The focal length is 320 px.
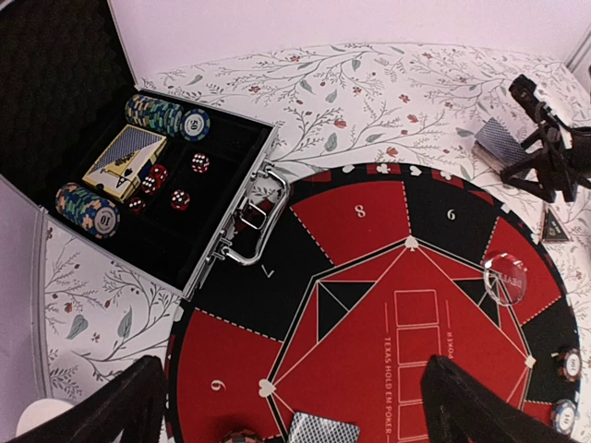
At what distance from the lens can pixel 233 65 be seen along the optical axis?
425mm

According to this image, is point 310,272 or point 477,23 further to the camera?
point 477,23

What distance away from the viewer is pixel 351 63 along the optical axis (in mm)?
439

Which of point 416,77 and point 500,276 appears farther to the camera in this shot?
point 416,77

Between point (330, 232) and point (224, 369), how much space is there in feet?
0.549

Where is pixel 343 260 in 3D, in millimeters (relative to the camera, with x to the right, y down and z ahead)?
(49, 42, 303)

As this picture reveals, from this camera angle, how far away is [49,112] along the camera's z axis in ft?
0.812

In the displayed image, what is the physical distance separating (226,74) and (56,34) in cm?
25.0

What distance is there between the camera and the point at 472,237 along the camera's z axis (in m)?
0.319

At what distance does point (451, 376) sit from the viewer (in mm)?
75

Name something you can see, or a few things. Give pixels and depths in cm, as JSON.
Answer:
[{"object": "open black hinged case", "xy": [55, 83], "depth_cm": 23.7}]

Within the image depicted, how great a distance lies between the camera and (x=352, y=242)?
0.312 meters

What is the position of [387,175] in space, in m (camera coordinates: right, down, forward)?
(0.108, -0.048, 0.348)

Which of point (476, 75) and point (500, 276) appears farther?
point (476, 75)

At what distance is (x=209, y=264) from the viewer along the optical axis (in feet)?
0.897

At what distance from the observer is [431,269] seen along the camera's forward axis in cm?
30.2

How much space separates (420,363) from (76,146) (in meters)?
0.440

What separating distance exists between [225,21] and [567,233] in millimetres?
565
